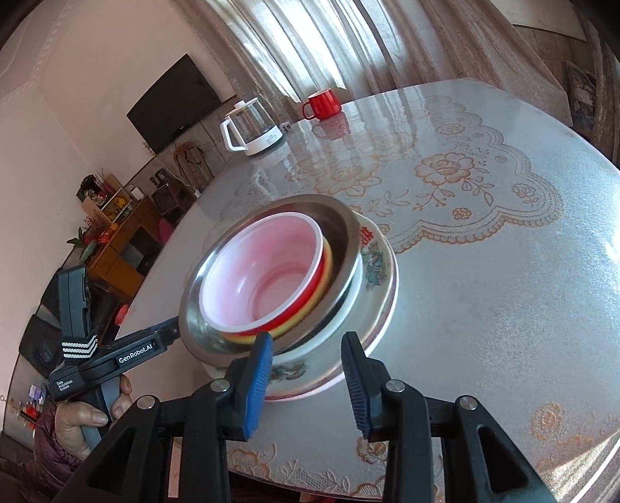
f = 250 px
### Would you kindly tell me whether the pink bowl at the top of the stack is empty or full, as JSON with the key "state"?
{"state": "empty"}

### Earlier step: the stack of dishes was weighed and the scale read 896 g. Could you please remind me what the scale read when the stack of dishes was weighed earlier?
896 g

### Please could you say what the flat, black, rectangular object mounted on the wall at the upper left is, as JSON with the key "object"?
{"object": "television"}

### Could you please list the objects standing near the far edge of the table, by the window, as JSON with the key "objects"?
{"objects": ["kettle", "red mug"]}

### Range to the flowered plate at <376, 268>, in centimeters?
18.6 cm.

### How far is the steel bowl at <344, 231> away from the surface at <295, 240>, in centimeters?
5.1 cm.

